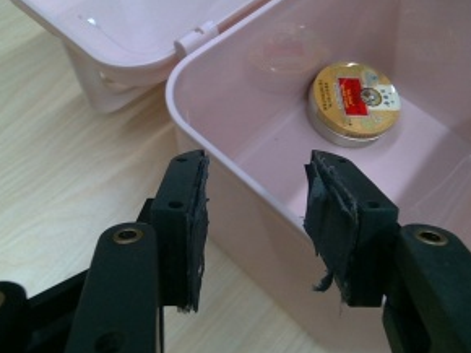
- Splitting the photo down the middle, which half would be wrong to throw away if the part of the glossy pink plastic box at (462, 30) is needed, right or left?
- right
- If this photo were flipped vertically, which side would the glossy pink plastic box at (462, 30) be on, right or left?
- right
